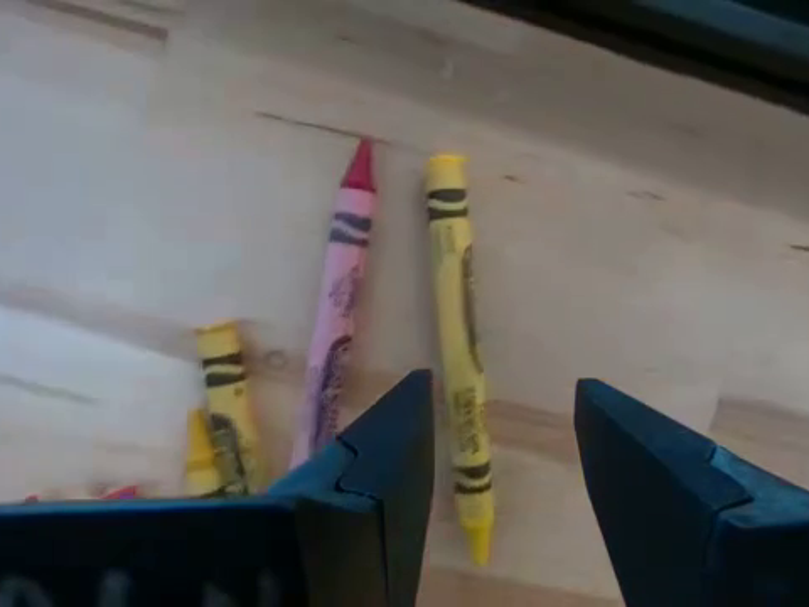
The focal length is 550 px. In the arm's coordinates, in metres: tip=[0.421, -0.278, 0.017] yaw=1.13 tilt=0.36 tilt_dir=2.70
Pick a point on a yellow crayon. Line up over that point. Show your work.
Yellow crayon: at (457, 338)
Where the gripper would land: (511, 381)
Gap right in the image ≈ -0.012 m
Gap up in the image ≈ 0.011 m
Image right, in the arm's axes = (cos(yaw), sin(yaw)) = (cos(1.13), sin(1.13)) = (0.427, 0.904)
Image up, in the arm's axes = (-sin(yaw), cos(yaw)) = (-0.904, 0.427)
Move = gap right × image right + gap up × image up = -0.012 × (0.427, 0.904) + 0.011 × (-0.904, 0.427) = (-0.015, -0.006) m
New position = tip + move = (0.421, -0.278) + (-0.015, -0.006) = (0.406, -0.284) m
Distance to move = √((-0.015)² + (-0.006)²) = 0.016 m
Lined up before moving (within 0.02 m)? 0.016 < 0.02, so yes
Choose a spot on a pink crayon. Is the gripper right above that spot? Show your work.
Pink crayon: at (339, 289)
Where the gripper would land: (511, 381)
Gap right in the image ≈ -0.038 m
Gap up in the image ≈ 0.022 m
Image right, in the arm's axes = (cos(yaw), sin(yaw)) = (cos(1.13), sin(1.13)) = (0.427, 0.904)
Image up, in the arm's axes = (-sin(yaw), cos(yaw)) = (-0.904, 0.427)
Move = gap right × image right + gap up × image up = -0.038 × (0.427, 0.904) + 0.022 × (-0.904, 0.427) = (-0.036, -0.025) m
New position = tip + move = (0.421, -0.278) + (-0.036, -0.025) = (0.385, -0.303) m
Distance to move = √((-0.036)² + (-0.025)²) = 0.044 m
Lined up (within 0.02 m)? 0.044 ≥ 0.02, so no
